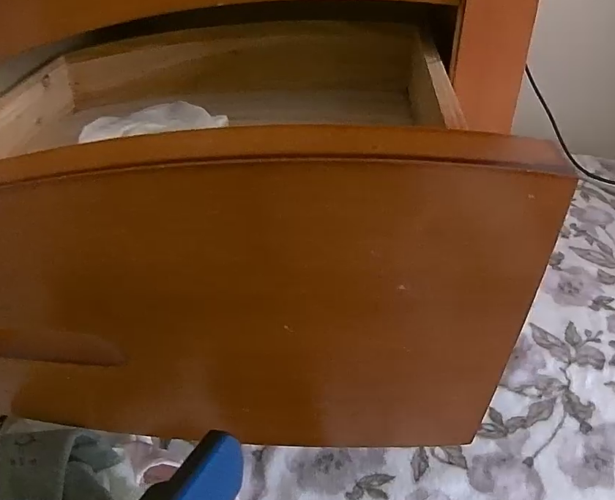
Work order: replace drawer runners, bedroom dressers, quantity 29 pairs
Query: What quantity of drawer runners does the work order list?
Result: 29 pairs
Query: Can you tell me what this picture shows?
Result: An open wooden drawer with a crumpled white item inside, next to fabric with a floral pattern, with a blue object poking in at the bottom.
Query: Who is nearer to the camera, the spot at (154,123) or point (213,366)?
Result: point (213,366)
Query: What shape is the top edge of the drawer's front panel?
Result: Gently curved
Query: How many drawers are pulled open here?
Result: One
